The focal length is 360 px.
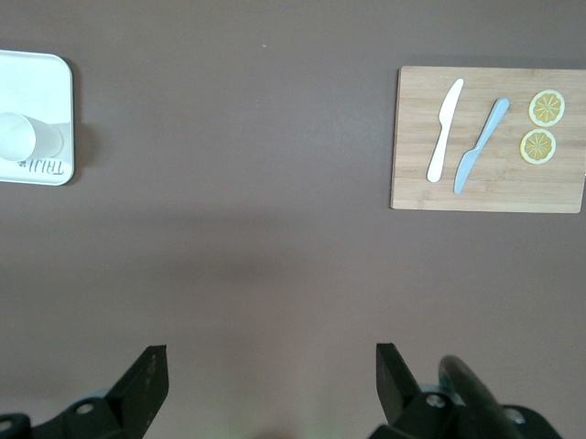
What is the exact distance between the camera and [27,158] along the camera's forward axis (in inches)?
22.75

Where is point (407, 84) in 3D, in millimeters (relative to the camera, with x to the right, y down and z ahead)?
(189, -229, 592)

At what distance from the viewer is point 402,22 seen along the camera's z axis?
584 millimetres

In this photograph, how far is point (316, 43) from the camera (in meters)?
0.591

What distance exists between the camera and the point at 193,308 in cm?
66.6

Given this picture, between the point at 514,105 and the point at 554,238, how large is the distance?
0.251 metres

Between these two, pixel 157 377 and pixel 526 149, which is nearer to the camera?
pixel 157 377

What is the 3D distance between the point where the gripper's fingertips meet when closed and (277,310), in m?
0.513

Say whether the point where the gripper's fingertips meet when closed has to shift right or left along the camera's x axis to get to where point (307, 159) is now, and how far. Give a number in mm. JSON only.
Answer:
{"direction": "right", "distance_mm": 32}

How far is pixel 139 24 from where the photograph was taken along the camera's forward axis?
1.937 ft

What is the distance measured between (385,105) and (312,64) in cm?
14.3

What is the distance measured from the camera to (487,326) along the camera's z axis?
66.4 cm

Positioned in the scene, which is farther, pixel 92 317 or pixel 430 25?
pixel 92 317

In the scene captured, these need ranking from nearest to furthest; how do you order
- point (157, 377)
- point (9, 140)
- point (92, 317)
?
point (157, 377)
point (9, 140)
point (92, 317)

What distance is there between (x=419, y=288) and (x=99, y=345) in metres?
0.621

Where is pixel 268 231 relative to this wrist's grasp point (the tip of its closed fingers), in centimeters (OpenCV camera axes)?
(-3.7, -4.0, 47.8)

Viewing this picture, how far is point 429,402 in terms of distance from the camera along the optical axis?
103 mm

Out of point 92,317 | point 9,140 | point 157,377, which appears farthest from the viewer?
point 92,317

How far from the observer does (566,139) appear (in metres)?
0.601

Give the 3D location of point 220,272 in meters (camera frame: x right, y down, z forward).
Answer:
(-0.138, 0.094, 0.654)

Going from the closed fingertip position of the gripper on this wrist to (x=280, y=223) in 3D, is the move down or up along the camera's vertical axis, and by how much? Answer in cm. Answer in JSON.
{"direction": "up", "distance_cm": 5.5}

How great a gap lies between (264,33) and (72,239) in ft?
1.652

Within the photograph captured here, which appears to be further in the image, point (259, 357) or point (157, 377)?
point (259, 357)

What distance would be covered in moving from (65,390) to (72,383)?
2.1 centimetres

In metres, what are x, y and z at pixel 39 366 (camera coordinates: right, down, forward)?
(-0.501, 0.286, 0.689)

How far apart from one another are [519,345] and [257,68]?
0.702 meters

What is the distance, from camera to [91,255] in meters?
0.653
